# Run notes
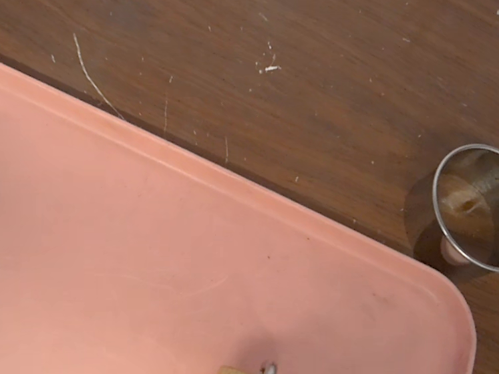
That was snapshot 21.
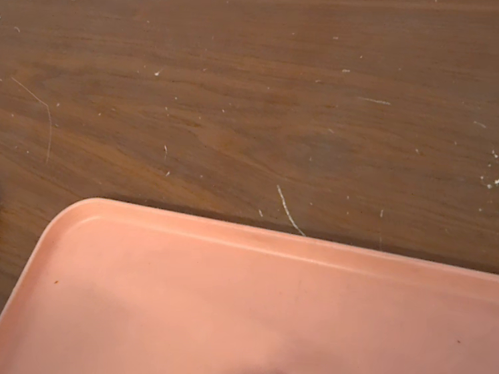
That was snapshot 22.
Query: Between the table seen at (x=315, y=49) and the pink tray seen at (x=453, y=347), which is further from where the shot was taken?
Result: Comparing how far the pink tray seen at (x=453, y=347) and the table seen at (x=315, y=49) are from the camera, the farther is the table.
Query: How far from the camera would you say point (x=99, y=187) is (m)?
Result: Relative to the camera, point (x=99, y=187) sits at a depth of 0.321 meters.
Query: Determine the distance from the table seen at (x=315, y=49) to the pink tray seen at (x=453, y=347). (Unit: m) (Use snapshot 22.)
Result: Taking depth into account, the table seen at (x=315, y=49) and the pink tray seen at (x=453, y=347) are 0.217 meters apart.
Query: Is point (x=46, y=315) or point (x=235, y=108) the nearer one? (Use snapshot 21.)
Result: Point (x=46, y=315) and point (x=235, y=108) differ in depth, and the closer of them is point (x=46, y=315).
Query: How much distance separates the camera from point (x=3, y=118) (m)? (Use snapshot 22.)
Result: The distance from the camera to point (x=3, y=118) is 0.383 meters.
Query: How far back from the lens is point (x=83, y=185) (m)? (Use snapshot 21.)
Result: The distance from the camera to point (x=83, y=185) comes out to 0.258 meters.
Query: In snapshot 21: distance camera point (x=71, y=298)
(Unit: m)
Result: Looking through the camera, point (x=71, y=298) is about 0.233 meters away.
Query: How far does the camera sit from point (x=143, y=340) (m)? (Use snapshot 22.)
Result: Seen from the camera, point (x=143, y=340) lies at a depth of 0.252 meters.
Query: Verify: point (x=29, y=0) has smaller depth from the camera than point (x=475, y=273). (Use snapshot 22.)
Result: No.
